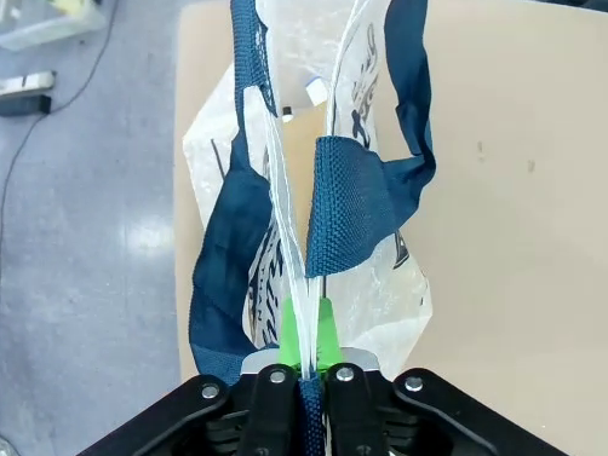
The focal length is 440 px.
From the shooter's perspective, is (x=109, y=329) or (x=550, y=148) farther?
(x=109, y=329)

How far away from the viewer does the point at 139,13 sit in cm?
142.5

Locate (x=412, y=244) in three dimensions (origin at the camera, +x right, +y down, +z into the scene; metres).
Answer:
(0.107, 0.017, 0.425)

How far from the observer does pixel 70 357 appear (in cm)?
153.0

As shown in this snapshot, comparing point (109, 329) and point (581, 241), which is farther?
point (109, 329)

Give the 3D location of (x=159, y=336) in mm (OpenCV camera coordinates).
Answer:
(-513, 384, 1464)

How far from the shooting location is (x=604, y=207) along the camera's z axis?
394mm

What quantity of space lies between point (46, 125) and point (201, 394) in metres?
1.772

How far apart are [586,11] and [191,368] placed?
2.010 feet

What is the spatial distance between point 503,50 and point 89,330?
1.620 metres

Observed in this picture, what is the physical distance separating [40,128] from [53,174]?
20.7 centimetres

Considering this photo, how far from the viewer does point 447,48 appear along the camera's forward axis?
1.355ft

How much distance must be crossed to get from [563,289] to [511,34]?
279 millimetres

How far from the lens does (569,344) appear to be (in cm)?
40.4

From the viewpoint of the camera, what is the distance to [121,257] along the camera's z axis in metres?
1.472

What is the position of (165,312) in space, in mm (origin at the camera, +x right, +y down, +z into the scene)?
(-482, 294, 1455)

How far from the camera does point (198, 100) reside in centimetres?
45.0

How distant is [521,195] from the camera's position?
40.8cm

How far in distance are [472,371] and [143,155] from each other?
4.340 feet

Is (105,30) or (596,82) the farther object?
(105,30)

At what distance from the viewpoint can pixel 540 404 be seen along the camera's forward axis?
41.0cm
